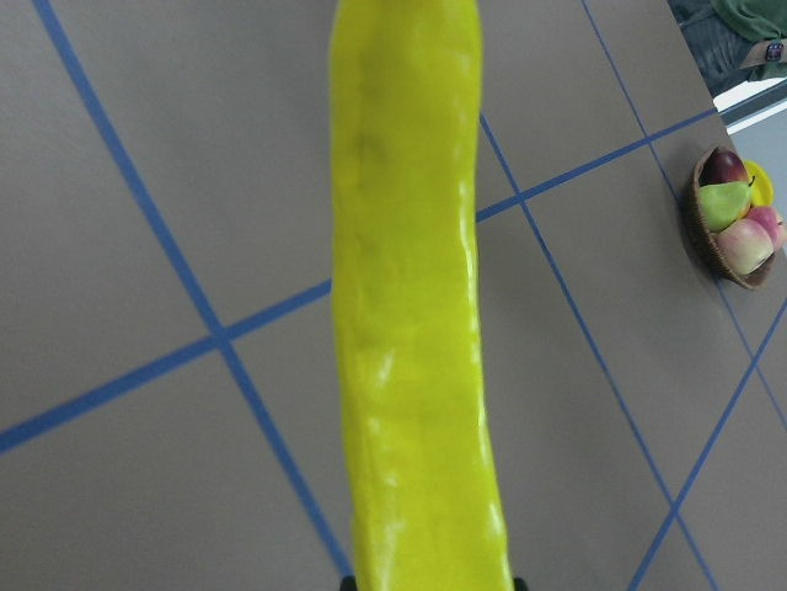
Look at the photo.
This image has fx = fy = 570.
Would someone who claims the red apple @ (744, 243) lies left of the image centre be mistaken? yes
Which half of the frame is the better place to drop a tool that must not touch the part of the wicker basket @ (701, 237), left or right? left
